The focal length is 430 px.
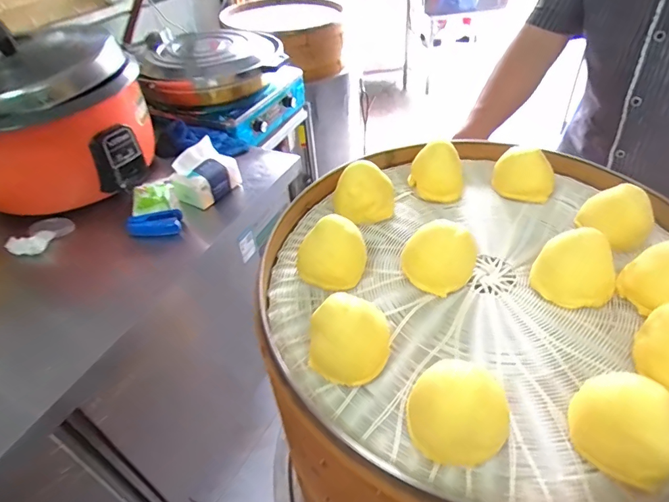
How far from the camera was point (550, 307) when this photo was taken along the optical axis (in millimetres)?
431

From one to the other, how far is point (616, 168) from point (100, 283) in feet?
3.461

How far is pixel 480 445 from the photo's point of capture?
309 mm

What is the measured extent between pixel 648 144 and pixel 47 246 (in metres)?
1.132

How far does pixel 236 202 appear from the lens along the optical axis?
3.355 feet

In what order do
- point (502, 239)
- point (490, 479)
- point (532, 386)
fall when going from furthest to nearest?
point (502, 239) > point (532, 386) > point (490, 479)

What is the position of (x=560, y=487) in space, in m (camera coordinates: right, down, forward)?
(0.168, 0.175, 0.311)

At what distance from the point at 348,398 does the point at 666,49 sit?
0.679 m

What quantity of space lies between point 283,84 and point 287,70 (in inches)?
1.76

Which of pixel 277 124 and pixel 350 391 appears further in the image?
pixel 277 124

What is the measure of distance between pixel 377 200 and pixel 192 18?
5.172ft

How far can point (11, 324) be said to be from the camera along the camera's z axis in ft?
2.945

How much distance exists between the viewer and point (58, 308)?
3.062ft

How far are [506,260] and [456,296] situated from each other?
8.6 centimetres

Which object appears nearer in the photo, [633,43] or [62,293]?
[633,43]

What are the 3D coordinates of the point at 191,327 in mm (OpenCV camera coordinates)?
(-296, 158, 907)

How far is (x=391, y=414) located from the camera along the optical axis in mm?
362

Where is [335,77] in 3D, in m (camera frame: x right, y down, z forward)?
(0.005, -0.708, 1.737)

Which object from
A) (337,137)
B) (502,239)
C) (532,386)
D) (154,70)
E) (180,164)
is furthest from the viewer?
(337,137)

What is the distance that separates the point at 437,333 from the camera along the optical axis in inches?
16.45

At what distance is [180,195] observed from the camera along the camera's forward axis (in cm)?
98.7

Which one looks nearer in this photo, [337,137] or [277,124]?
[277,124]

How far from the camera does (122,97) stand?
867mm
